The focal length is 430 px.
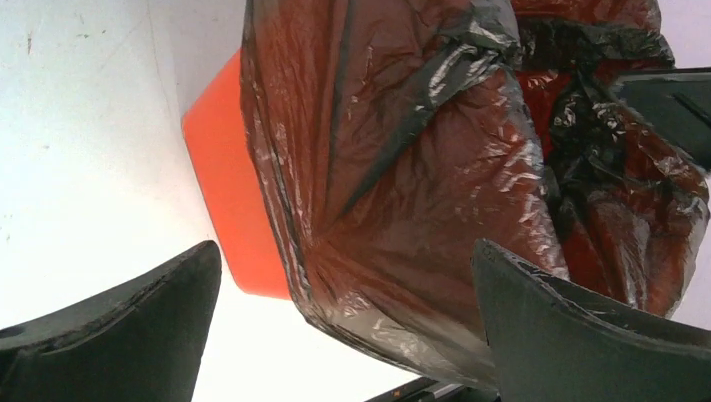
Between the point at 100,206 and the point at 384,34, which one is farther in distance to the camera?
the point at 100,206

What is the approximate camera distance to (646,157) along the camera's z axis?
355 mm

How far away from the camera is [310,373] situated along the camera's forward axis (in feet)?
1.746

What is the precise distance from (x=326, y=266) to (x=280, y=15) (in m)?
0.128

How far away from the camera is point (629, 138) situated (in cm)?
36.1

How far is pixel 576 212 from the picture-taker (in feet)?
1.075

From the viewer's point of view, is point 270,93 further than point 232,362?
No

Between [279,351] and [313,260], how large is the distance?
1.055 feet

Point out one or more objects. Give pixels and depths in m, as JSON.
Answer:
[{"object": "draped bag", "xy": [404, 157], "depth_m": 0.197}]

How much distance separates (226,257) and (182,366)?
0.382 meters

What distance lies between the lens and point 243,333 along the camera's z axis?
485 mm

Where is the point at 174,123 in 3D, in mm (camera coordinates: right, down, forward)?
(-201, -86, 471)

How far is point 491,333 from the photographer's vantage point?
132 mm

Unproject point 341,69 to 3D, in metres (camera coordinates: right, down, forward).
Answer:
(-0.006, -0.059, 0.193)

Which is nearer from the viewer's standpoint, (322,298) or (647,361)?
(647,361)

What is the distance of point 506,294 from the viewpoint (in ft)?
0.388

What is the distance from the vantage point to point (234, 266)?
0.473 metres

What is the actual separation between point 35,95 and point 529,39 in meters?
0.464
